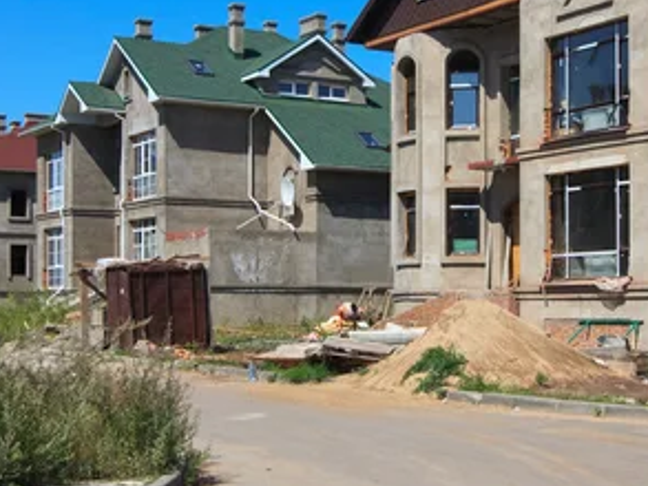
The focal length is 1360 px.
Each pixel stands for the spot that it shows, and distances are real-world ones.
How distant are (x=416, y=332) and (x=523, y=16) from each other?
749cm

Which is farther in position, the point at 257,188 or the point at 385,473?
the point at 257,188

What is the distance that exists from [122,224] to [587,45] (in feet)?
79.1

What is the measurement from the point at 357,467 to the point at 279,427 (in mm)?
4051

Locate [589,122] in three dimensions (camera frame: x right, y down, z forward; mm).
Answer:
(5461, -2477, 27642)

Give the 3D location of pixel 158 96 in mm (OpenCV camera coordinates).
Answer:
(-5300, -4717, 43862)

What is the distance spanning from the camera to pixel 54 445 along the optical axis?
10.9 meters

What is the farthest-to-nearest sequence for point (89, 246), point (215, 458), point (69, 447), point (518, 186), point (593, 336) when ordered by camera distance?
1. point (89, 246)
2. point (518, 186)
3. point (593, 336)
4. point (215, 458)
5. point (69, 447)

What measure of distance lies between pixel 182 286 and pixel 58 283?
23.4 m

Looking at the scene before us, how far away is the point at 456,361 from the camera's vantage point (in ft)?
71.7

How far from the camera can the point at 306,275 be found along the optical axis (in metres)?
41.2

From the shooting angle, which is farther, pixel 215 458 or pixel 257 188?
pixel 257 188

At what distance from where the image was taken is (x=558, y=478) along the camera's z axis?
40.4ft

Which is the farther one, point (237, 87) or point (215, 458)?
point (237, 87)

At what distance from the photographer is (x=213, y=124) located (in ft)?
149

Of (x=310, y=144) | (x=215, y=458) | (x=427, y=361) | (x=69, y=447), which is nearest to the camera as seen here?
(x=69, y=447)

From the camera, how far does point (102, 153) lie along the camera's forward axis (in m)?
51.8

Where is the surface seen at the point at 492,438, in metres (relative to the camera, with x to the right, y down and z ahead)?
(1.95, 2.27, 15.77)

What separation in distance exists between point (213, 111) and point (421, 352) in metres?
24.1

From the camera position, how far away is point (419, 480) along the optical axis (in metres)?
12.4

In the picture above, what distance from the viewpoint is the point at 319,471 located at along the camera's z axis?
13.2 m

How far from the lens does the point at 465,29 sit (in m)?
32.5

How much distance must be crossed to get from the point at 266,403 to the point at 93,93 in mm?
29673
